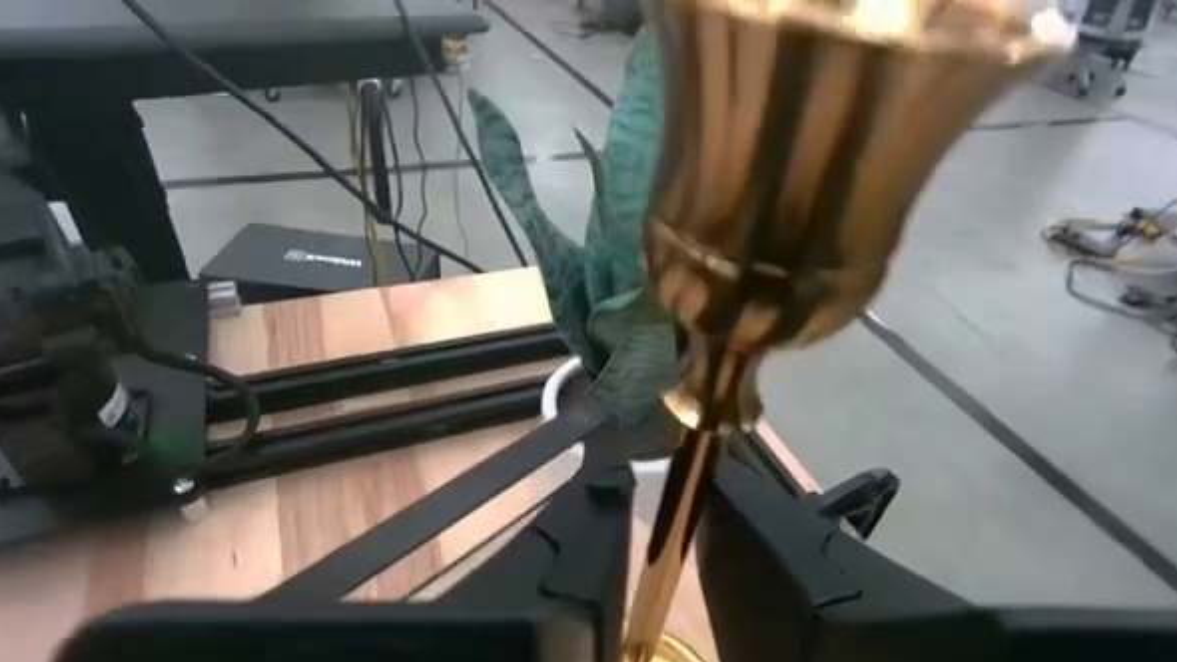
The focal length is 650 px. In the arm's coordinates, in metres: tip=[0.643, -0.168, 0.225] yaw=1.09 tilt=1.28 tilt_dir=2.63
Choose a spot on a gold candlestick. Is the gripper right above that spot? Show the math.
Gold candlestick: at (761, 240)
Spot straight below the gripper: below the picture
Error right in the picture: about 0.001 m
Error up in the picture: about -0.015 m, after correcting for the viewing angle (in raw pixels, the point is above the landing spot)
Picture right, in the arm's axes = (cos(yaw), sin(yaw)) = (cos(1.09), sin(1.09)) = (0.462, 0.887)
Picture up, in the arm's axes = (-sin(yaw), cos(yaw)) = (-0.887, 0.462)
Move = error right * picture right + error up * picture up = 0.001 * (0.462, 0.887) + (-0.015) * (-0.887, 0.462) = (0.014, -0.006) m
Target = tip + move = (0.643, -0.168) + (0.014, -0.006) = (0.657, -0.174) m
Distance to move = sqrt(0.014^2 + (-0.006)^2) = 0.015 m
Lined up (within 0.02 m)? 0.015 < 0.02, so yes
